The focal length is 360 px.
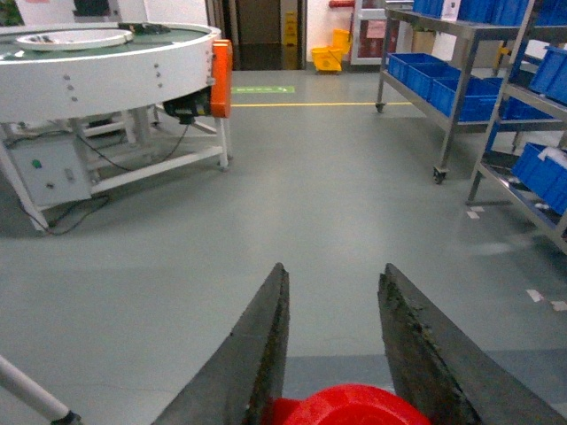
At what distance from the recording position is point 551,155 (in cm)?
158.8

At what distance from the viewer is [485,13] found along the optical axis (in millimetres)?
2099

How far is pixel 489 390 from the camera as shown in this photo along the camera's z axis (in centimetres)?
6.0

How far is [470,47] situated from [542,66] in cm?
40.1

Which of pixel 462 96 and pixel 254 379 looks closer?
pixel 254 379

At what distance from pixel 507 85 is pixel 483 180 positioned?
74.0 centimetres

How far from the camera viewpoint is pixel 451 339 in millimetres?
69

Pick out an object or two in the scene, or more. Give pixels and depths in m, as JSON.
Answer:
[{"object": "shelf", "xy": [454, 106], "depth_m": 2.012}, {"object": "red block", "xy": [354, 406], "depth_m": 0.060}]

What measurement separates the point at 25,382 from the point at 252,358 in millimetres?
1104

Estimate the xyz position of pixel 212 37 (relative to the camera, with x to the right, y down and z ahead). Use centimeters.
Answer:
(-43.1, -101.8, 196.6)

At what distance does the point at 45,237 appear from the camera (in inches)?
71.12

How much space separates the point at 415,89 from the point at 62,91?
2.232 m

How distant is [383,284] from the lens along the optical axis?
0.095 metres

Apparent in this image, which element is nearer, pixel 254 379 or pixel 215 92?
pixel 254 379

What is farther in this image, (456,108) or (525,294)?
(456,108)

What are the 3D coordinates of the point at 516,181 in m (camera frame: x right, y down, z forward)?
(1.145, -0.193, 1.781)

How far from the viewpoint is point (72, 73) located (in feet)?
4.784

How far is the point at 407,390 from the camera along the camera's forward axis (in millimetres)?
79
